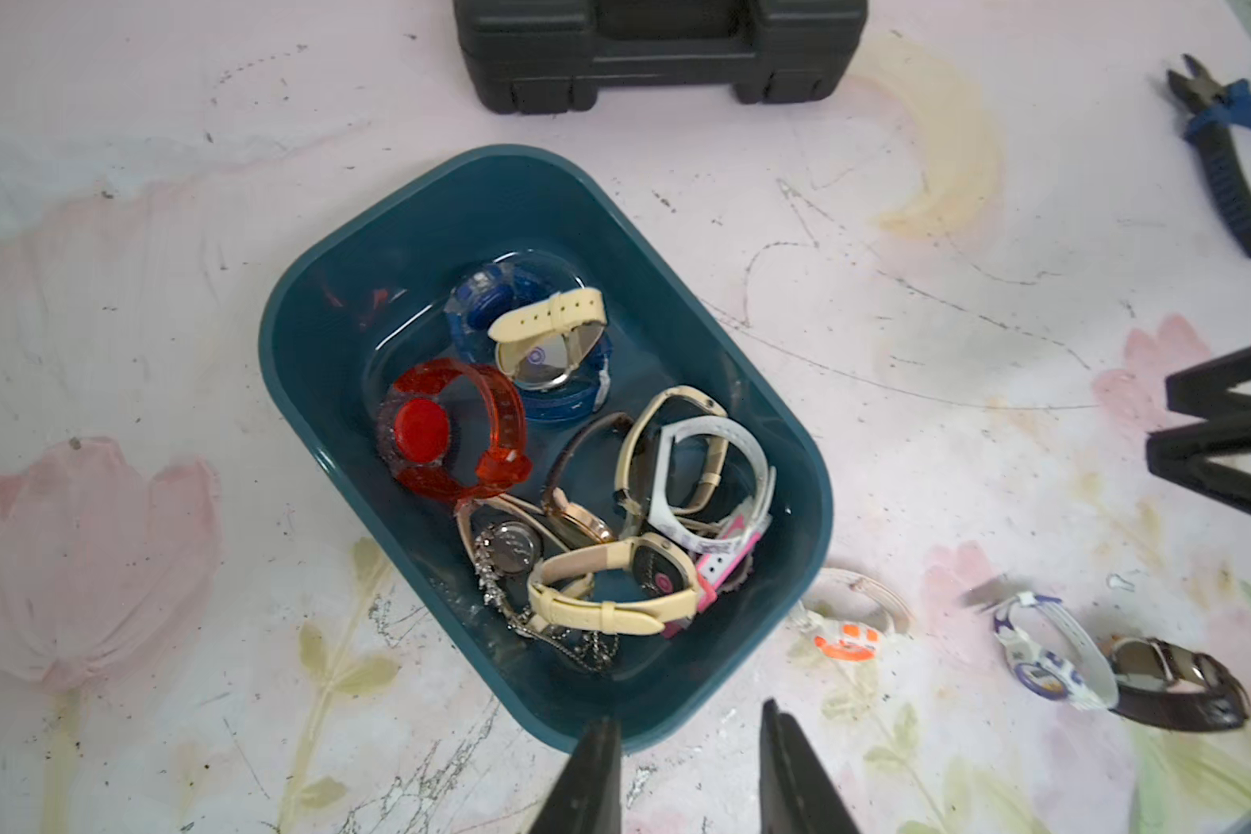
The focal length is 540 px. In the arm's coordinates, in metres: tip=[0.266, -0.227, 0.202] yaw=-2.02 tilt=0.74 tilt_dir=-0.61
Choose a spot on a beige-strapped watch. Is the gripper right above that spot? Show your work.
Beige-strapped watch: pixel (647, 555)
Where the gripper would land: (641, 652)
Error right in the image ≈ 0.000 m
Error up in the image ≈ 0.042 m
Image right, in the arm's axes = (cos(yaw), sin(yaw)) = (cos(-2.02), sin(-2.02)) = (-0.434, -0.901)
Image up, in the arm's axes = (-sin(yaw), cos(yaw)) = (0.901, -0.434)
Move = error right × image right + error up × image up = 0.000 × (-0.434, -0.901) + 0.042 × (0.901, -0.434) = (0.038, -0.018) m
Target = tip + move = (0.266, -0.227) + (0.038, -0.018) = (0.304, -0.245) m
Length of the move = √(0.038² + (-0.018)²) = 0.042 m
Lined up (within 0.02 m)? 0.042 ≥ 0.02, so no
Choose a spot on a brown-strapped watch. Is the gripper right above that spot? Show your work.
Brown-strapped watch: pixel (1149, 665)
Where the gripper would land: (641, 652)
Error right in the image ≈ 0.285 m
Error up in the image ≈ -0.013 m
Image right, in the arm's axes = (cos(yaw), sin(yaw)) = (cos(-2.02), sin(-2.02)) = (-0.434, -0.901)
Image up, in the arm's axes = (-sin(yaw), cos(yaw)) = (0.901, -0.434)
Move = error right × image right + error up × image up = 0.285 × (-0.434, -0.901) + (-0.013) × (0.901, -0.434) = (-0.135, -0.251) m
Target = tip + move = (0.266, -0.227) + (-0.135, -0.251) = (0.131, -0.478) m
Length of the move = √((-0.135)² + (-0.251)²) = 0.285 m
Lined up (within 0.02 m)? 0.285 ≥ 0.02, so no
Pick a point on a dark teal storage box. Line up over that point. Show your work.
Dark teal storage box: pixel (350, 317)
Where the gripper would land: (641, 652)
Error right in the image ≈ -0.146 m
Error up in the image ≈ 0.149 m
Image right, in the arm's axes = (cos(yaw), sin(yaw)) = (cos(-2.02), sin(-2.02)) = (-0.434, -0.901)
Image up, in the arm's axes = (-sin(yaw), cos(yaw)) = (0.901, -0.434)
Move = error right × image right + error up × image up = -0.146 × (-0.434, -0.901) + 0.149 × (0.901, -0.434) = (0.198, 0.067) m
Target = tip + move = (0.266, -0.227) + (0.198, 0.067) = (0.464, -0.160) m
Length of the move = √(0.198² + 0.067²) = 0.209 m
Lined up already (within 0.02 m)? 0.209 ≥ 0.02, so no
